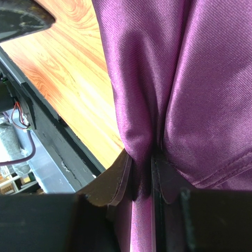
What's the camera's distance to pixel (6,66)?
About 0.486m
What's the camera's distance to pixel (141,222)?
About 0.136m
What's the camera's distance to pixel (135,27)?
About 0.095m
What's the camera's distance to pixel (95,106)?
About 0.211m
What's the camera's distance to pixel (147,39)?
About 0.098m
What's the camera's distance to pixel (150,147)?
About 0.125m
what depth is pixel (95,190) at
About 0.078m
